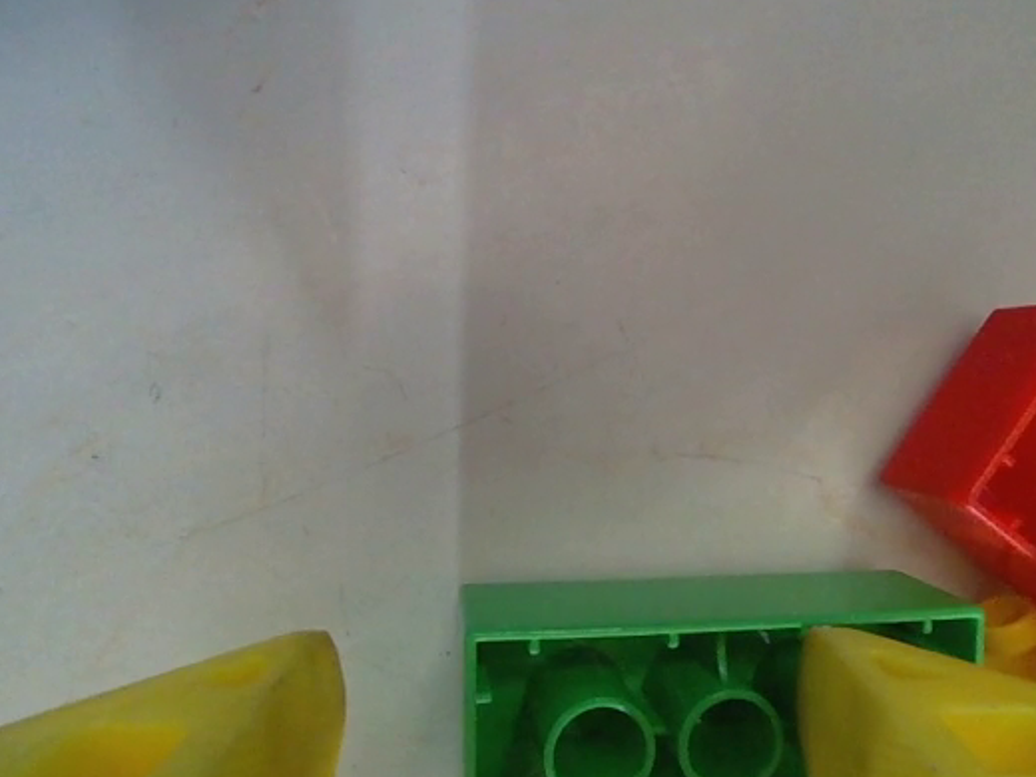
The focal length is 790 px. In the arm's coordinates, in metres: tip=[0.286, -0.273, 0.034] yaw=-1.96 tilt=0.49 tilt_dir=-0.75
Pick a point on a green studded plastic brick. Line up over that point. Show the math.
Green studded plastic brick: at (630, 704)
Where the gripper would land: (568, 670)
Gap right in the image: about 0.006 m
Gap up in the image: about -0.002 m
Image right, in the arm's axes = (cos(yaw), sin(yaw)) = (cos(-1.96), sin(-1.96)) = (-0.379, -0.925)
Image up, in the arm's axes = (-sin(yaw), cos(yaw)) = (0.925, -0.379)
Move = gap right * image right + gap up * image up = 0.006 * (-0.379, -0.925) + (-0.002) * (0.925, -0.379) = (-0.004, -0.005) m
Goal = tip + move = (0.286, -0.273) + (-0.004, -0.005) = (0.282, -0.278) m
Distance to move = sqrt((-0.004)^2 + (-0.005)^2) = 0.006 m
Already lined up (within 0.02 m)? 0.006 < 0.02, so yes
